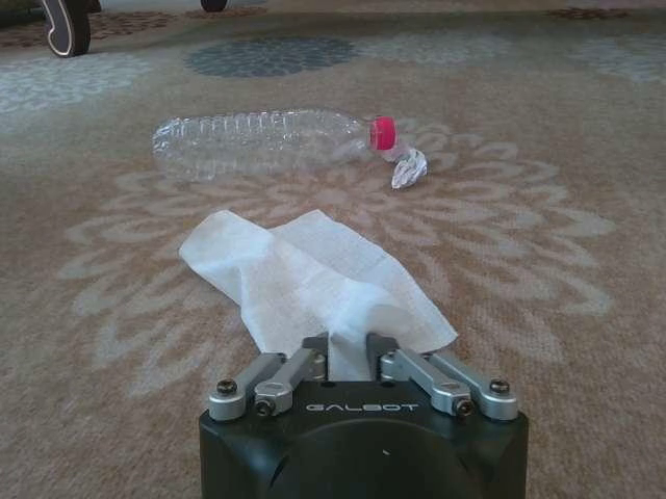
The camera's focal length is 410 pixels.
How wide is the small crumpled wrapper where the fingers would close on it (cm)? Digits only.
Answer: 2.6
